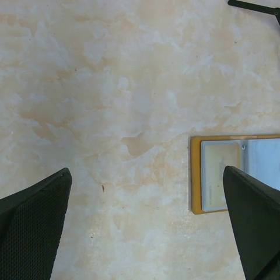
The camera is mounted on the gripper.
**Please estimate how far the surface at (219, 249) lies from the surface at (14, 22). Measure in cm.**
roughly 39.2cm

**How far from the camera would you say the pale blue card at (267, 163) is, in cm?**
roughly 35.2cm

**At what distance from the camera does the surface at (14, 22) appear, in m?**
roughly 0.295m

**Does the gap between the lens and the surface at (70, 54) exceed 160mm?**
yes

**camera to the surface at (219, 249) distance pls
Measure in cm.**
roughly 35.0cm

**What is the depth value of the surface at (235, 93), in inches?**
roughly 13.8in

